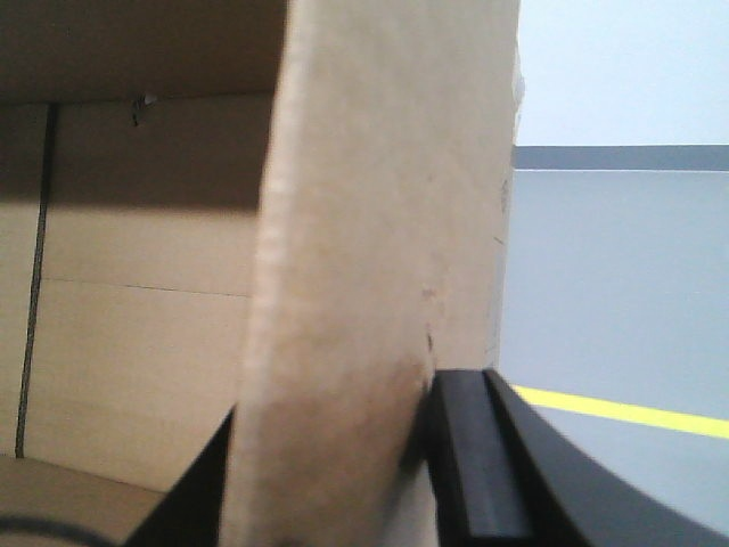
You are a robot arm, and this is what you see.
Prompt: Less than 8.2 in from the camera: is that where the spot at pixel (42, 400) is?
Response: Nope.

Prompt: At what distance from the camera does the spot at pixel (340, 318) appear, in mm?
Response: 73 mm.

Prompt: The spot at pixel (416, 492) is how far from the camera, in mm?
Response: 109 mm.

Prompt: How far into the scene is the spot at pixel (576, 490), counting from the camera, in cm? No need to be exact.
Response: 7 cm.

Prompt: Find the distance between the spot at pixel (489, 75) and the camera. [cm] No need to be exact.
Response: 15 cm.

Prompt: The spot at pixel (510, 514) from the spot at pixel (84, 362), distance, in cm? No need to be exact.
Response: 40 cm.

